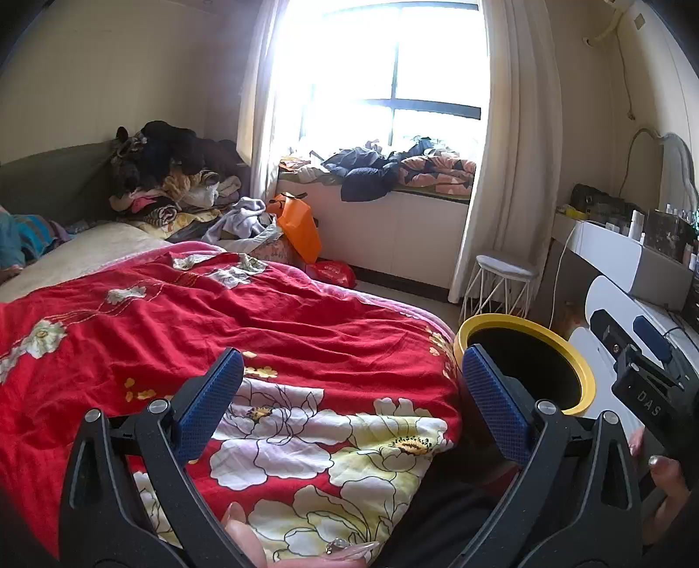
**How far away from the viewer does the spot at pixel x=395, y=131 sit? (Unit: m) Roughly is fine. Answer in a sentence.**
The spot at pixel x=395, y=131 sits 2.10 m from the camera.

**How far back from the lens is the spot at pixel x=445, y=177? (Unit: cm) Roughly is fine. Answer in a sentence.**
The spot at pixel x=445, y=177 has a depth from the camera of 143 cm.

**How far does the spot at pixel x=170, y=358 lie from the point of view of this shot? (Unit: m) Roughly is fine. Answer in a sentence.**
From the lens, the spot at pixel x=170, y=358 is about 0.27 m away.

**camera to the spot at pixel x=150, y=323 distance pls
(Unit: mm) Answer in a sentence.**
From the lens, the spot at pixel x=150, y=323 is about 325 mm away.

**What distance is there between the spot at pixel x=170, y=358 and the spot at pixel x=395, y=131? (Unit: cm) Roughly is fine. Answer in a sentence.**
Going straight from the spot at pixel x=170, y=358 to the spot at pixel x=395, y=131 covers 239 cm.

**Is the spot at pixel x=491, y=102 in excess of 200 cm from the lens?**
Nope

